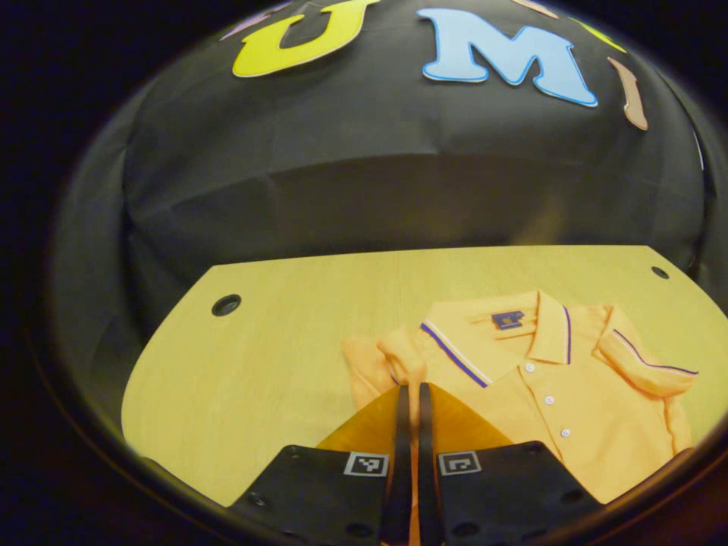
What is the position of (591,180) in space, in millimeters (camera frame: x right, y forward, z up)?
(451, 295, 229)

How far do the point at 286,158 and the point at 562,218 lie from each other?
565mm

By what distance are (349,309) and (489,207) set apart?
32.5 cm

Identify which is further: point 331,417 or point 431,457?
point 331,417

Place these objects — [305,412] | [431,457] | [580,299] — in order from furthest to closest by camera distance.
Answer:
[580,299] > [305,412] > [431,457]

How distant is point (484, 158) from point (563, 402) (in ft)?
1.361

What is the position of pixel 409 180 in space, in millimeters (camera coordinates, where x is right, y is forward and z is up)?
(72, 387, 182)

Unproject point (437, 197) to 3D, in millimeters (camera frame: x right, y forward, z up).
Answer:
(126, 395, 153)

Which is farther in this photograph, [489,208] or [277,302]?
[489,208]

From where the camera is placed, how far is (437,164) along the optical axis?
36.0 centimetres

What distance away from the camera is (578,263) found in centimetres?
30.2

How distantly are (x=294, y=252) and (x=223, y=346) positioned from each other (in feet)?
0.977

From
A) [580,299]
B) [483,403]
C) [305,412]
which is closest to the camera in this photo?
[483,403]

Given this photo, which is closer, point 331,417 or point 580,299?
point 331,417

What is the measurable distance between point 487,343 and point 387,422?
0.145 meters

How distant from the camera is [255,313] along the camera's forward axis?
11.80 inches

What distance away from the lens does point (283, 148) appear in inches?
14.88

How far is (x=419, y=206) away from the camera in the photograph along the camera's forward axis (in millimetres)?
411

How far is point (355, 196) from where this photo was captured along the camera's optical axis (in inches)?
16.46

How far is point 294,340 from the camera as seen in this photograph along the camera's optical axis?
25.0 centimetres

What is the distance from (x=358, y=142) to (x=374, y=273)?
0.254m

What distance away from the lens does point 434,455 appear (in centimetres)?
6.2

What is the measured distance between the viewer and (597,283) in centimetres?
24.9
